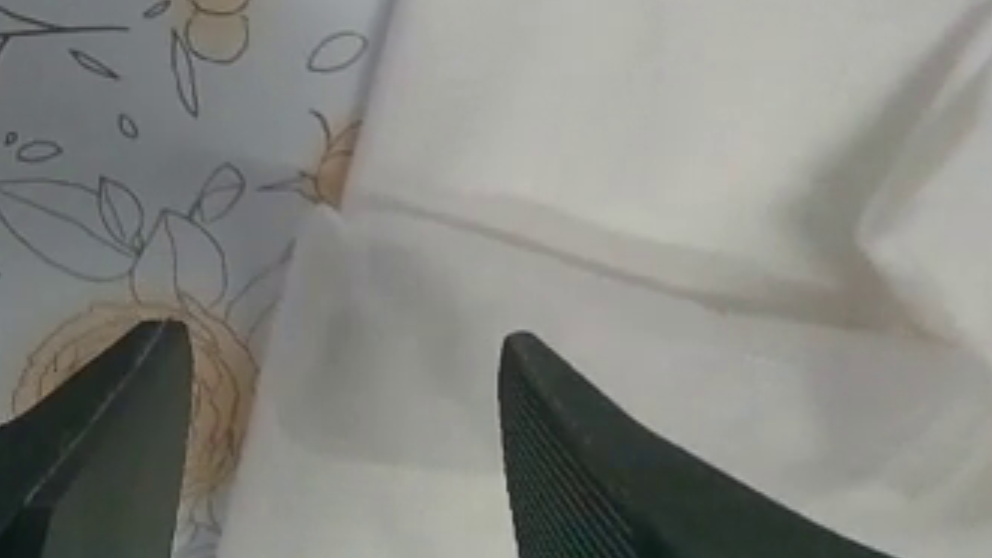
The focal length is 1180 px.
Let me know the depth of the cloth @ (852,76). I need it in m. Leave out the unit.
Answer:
0.198
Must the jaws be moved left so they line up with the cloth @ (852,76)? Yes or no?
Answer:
no
